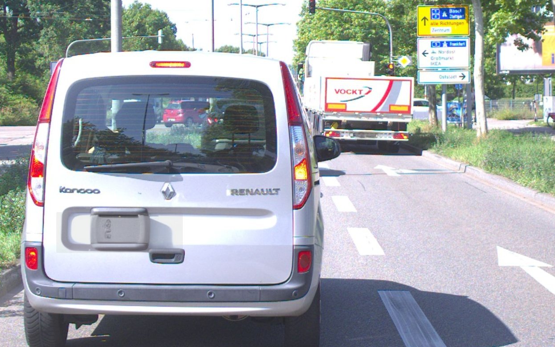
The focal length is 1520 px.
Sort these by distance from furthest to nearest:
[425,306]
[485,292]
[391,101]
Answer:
1. [391,101]
2. [485,292]
3. [425,306]

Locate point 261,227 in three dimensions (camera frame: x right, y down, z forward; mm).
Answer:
(-87, 282, 8068)

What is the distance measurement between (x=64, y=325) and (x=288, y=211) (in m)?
1.33

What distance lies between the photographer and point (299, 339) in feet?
27.6

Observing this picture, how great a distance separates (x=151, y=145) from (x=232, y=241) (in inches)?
75.1

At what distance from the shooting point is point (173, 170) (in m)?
8.05

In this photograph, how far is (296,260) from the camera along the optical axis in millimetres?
8060

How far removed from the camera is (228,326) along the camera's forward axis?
8027 millimetres

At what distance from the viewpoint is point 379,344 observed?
9501mm

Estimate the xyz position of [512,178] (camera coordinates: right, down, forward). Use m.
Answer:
(4.29, 0.09, 27.76)

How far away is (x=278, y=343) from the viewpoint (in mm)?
8681

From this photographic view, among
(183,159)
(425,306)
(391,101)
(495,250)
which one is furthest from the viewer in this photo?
(391,101)

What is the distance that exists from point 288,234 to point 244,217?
0.25 m

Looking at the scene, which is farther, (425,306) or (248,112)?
(425,306)

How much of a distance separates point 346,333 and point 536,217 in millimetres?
10683

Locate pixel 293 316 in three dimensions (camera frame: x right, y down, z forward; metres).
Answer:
(0.09, 0.75, 8.08)

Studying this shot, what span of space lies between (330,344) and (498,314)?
2984 millimetres

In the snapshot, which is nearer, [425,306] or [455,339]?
[455,339]

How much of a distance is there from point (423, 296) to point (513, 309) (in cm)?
84

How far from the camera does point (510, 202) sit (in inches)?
902

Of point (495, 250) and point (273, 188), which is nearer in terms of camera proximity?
point (273, 188)

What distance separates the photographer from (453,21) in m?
56.8

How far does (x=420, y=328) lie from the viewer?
10155mm
